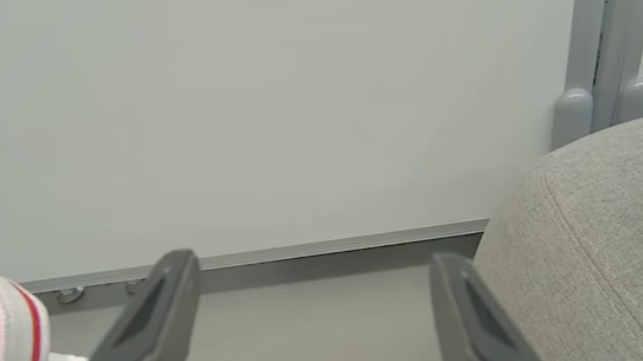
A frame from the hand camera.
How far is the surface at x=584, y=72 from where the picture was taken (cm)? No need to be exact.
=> About 62 cm from the camera.
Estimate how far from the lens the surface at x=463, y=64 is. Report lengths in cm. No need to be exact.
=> It's about 61 cm away.
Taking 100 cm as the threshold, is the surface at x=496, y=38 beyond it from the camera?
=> no
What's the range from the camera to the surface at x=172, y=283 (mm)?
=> About 95 mm from the camera.
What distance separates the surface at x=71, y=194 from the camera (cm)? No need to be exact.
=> 66 cm from the camera.
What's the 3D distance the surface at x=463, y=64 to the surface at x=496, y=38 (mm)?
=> Just about 39 mm.
